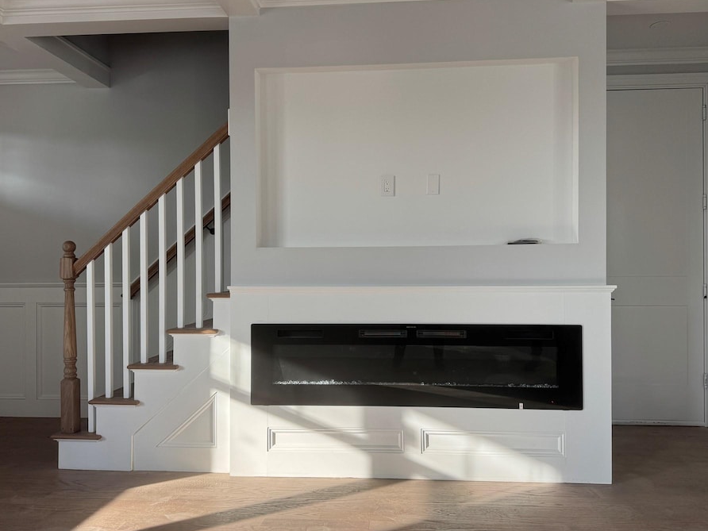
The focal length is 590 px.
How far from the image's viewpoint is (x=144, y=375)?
10.2 ft

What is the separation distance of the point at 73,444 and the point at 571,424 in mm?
2557

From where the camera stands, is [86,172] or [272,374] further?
[86,172]

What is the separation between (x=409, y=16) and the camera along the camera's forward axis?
295cm

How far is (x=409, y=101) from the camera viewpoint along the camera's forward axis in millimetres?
3142

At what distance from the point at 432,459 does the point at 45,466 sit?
2.05m

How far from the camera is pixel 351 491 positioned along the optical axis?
2750mm

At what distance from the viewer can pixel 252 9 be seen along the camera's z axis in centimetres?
294

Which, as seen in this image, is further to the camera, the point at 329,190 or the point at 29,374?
the point at 29,374

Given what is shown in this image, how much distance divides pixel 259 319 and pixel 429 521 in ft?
4.17

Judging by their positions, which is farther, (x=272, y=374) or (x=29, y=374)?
(x=29, y=374)

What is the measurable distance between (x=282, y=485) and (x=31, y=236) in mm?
2793

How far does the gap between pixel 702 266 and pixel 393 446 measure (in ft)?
8.09

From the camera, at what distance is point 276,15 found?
302cm

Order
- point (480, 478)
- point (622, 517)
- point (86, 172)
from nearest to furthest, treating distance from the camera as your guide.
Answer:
point (622, 517) < point (480, 478) < point (86, 172)

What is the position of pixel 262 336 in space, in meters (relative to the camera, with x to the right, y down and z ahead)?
(-0.47, 0.36, 3.01)

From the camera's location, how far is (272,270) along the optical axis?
10.0ft

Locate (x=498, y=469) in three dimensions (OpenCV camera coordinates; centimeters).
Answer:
(71, 100, 286)

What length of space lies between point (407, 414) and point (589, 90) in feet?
5.99

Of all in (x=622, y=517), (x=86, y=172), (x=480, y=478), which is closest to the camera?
(x=622, y=517)

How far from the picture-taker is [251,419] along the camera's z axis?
9.88 ft

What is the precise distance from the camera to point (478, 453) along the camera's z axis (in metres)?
2.88

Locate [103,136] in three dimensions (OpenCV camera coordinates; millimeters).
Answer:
(-1779, -914, 4241)
